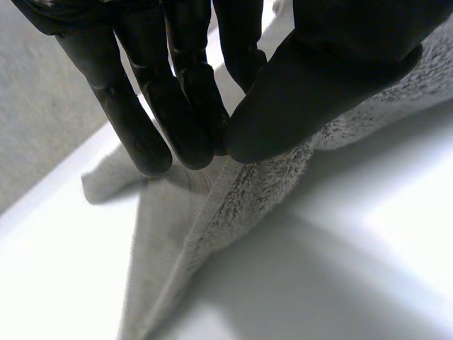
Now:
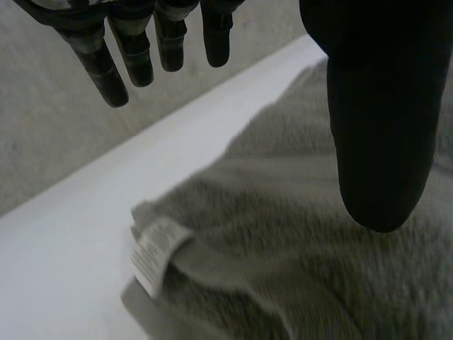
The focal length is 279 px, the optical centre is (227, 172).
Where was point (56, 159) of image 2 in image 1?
[90, 110]
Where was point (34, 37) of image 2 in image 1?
out of view
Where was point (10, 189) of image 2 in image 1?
[58, 140]
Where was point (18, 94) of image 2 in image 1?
[45, 53]
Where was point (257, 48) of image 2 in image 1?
out of view
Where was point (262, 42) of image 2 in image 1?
out of view
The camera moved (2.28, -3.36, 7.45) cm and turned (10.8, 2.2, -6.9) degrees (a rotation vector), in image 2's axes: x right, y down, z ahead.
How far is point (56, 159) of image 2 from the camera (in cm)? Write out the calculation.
Match in image 1: (90, 110)
Lens distortion: small
Corrected for the turn = (90, 110) rotated by (-10.8, -2.2, 6.9) degrees = (86, 146)
Parallax in x = 86 - 56 = 30 px
Pixels from centre = 86 - 227 = -141 px
Depth = (focal length * move right - pixels from centre * move ahead) / parallax = (279 * 2.28 - (-141) * 7.45) / 30 = (636.12 - (-1050.45)) / 30 = 1686.57 / 30 = 56.2 cm
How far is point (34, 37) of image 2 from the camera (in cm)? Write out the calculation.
Match in image 1: out of view, so can't triangulate
Depth ≈ 51.0 cm
